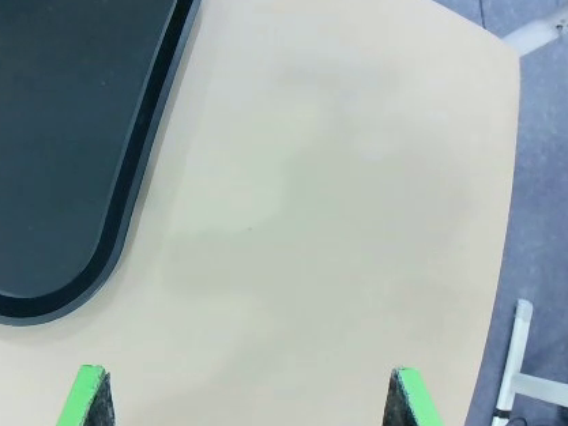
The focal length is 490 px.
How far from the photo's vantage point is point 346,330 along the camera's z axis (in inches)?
12.12

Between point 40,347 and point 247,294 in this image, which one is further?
point 247,294

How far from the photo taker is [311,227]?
1.007ft

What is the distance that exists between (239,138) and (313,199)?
0.198ft

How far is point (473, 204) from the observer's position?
349 millimetres

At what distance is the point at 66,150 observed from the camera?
262mm

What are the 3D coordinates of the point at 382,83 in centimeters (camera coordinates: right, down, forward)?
(6.9, -9.1, 33.5)

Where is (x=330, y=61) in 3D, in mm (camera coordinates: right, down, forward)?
(32, -103, 324)

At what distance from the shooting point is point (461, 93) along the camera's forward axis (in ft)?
1.17

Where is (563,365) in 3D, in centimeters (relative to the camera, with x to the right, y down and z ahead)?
(92.4, 48.8, 138.5)

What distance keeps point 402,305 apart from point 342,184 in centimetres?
9.1

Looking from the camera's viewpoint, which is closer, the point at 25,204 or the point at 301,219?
the point at 25,204

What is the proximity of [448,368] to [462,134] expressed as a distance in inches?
6.78

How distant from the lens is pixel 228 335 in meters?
0.28

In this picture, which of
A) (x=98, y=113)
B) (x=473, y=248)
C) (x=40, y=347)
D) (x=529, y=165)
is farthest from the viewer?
(x=529, y=165)

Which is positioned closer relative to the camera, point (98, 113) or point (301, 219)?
point (98, 113)

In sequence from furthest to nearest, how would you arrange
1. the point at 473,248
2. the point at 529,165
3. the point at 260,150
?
the point at 529,165 > the point at 473,248 > the point at 260,150

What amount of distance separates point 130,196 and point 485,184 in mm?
255

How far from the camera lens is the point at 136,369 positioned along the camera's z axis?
26.5 centimetres

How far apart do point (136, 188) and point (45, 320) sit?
89 mm

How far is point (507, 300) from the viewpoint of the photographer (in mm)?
1325

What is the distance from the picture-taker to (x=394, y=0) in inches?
13.73

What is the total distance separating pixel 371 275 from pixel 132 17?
0.23 metres
